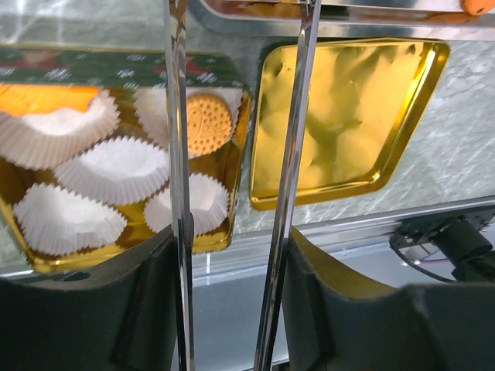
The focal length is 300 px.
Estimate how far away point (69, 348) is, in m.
0.05
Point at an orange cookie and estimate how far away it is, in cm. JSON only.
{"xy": [209, 114], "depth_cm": 23.5}
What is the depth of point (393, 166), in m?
0.35
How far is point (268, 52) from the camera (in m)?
0.23
